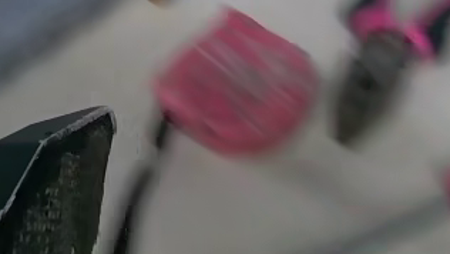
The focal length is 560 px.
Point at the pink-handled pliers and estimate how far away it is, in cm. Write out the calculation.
Position in the image: (388, 40)
Edge pixels: (350, 7), (443, 54)
Size in the image = sqrt((443 - 350)**2 + (54 - 7)**2) = 104 px
True size ~ 4.8 cm
Distance = focal length * true size / size in the image = 560 * 4.8 / 104 = 25.8 cm
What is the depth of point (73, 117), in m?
0.091
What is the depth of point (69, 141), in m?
0.081
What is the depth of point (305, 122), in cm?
23.8
